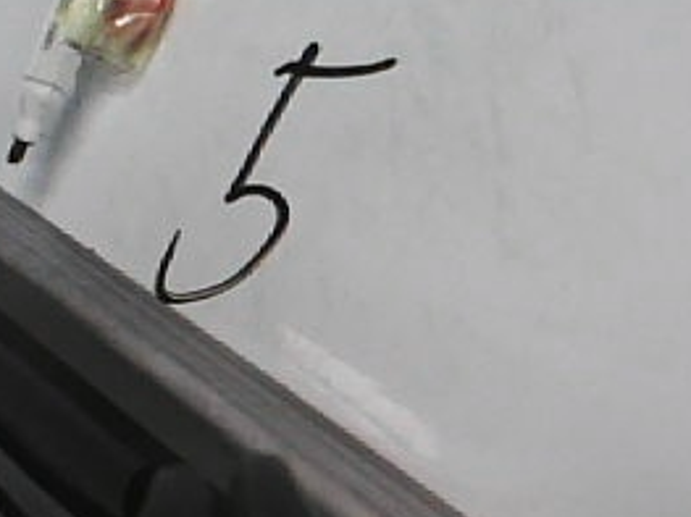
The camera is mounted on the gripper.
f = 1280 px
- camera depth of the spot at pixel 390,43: 34.3 centimeters.
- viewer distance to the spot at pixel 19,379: 51.1 centimeters.
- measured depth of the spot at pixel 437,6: 33.8 centimeters.
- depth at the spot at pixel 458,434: 29.9 centimeters.
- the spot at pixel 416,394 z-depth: 30.8 centimeters.
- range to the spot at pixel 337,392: 31.9 centimeters.
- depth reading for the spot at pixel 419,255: 31.9 centimeters.
